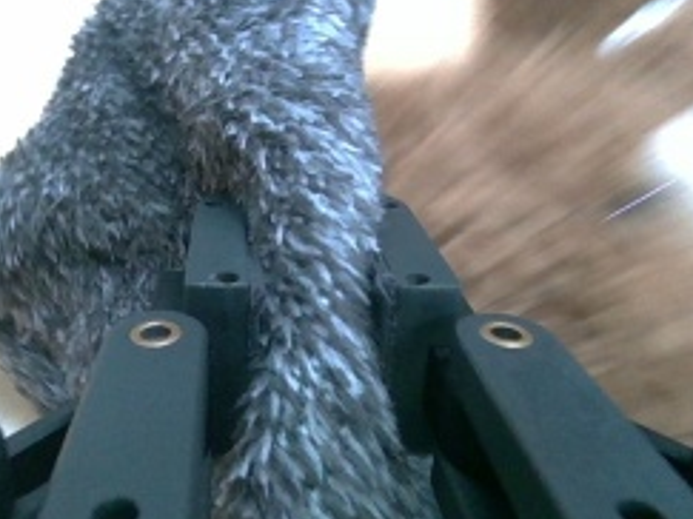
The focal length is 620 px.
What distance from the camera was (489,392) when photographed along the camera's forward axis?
2.67 inches

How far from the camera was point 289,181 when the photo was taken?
9.2 centimetres

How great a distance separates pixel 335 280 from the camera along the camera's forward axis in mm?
86

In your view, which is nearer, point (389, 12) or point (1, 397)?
point (1, 397)

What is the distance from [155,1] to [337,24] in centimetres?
4.1

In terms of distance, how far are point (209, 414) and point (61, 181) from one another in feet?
0.221

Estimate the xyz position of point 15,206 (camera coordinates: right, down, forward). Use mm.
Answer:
(-71, -11, 125)

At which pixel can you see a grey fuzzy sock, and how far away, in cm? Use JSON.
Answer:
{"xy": [249, 178], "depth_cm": 9.6}

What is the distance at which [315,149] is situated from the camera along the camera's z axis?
0.307 feet

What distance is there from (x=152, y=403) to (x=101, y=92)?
8.6cm

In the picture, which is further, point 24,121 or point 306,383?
point 24,121

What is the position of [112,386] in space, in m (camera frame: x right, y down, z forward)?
(-0.025, 0.013, 0.063)

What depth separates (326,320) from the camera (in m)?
0.084

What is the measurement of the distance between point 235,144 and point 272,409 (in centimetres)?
4.2

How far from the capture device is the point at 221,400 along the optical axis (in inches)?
3.24

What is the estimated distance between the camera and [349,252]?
0.290 ft

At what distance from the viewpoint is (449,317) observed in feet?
0.277

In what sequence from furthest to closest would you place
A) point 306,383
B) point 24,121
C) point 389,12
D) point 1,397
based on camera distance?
1. point 389,12
2. point 24,121
3. point 1,397
4. point 306,383
